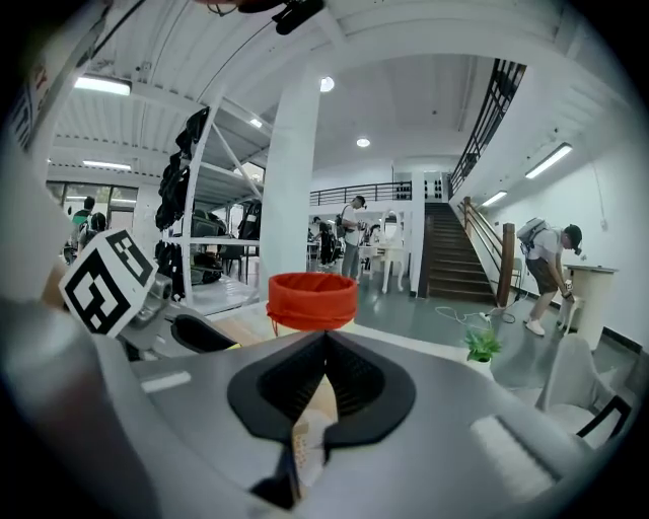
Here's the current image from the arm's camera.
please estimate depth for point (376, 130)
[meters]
4.950 m
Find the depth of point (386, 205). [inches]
235.6 in
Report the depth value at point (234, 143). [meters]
1.020 m
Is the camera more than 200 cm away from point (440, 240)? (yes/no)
yes
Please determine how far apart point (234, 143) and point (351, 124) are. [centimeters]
575.2 cm
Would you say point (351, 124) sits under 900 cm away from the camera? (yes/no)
yes
